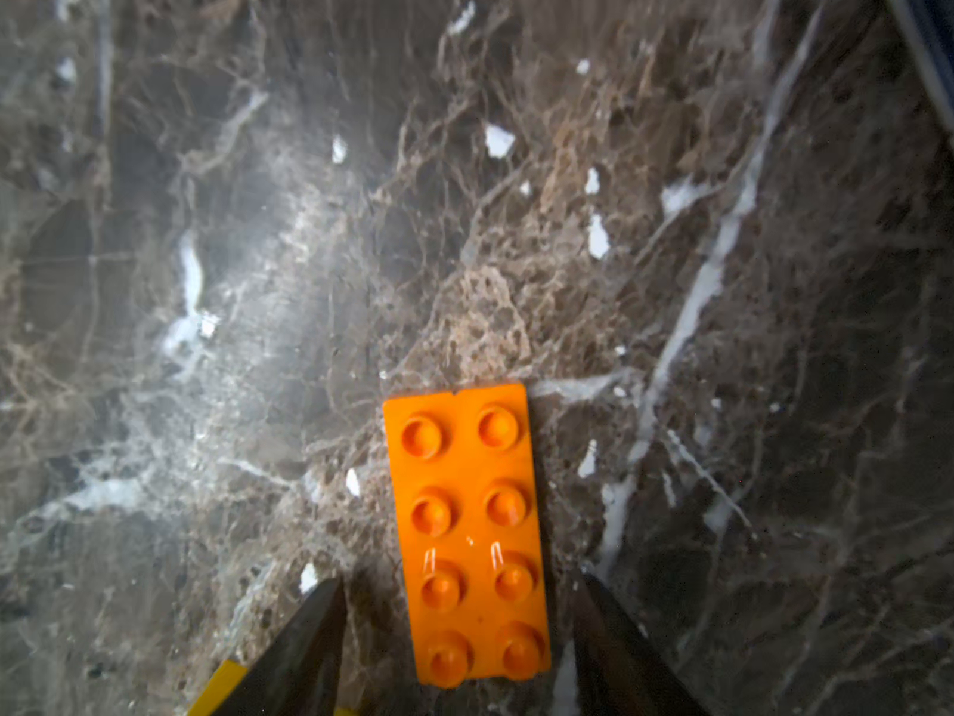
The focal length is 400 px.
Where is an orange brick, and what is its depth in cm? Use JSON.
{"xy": [458, 438], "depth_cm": 8.8}
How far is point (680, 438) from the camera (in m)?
0.10
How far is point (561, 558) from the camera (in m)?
0.10
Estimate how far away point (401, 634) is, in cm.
10.3
